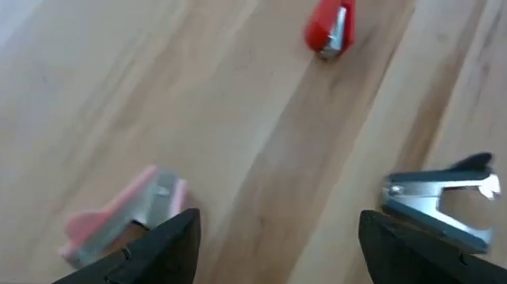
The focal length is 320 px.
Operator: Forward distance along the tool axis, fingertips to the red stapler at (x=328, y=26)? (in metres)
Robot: 0.097
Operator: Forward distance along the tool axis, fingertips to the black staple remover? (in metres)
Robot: 0.053
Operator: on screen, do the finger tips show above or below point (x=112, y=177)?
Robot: below
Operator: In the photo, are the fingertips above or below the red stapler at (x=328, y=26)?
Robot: below
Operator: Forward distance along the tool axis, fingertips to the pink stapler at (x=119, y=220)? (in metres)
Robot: 0.024
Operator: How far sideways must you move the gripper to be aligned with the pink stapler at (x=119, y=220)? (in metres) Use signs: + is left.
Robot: 0.067
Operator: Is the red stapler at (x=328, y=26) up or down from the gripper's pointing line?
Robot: up
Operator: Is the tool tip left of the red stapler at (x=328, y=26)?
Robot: yes
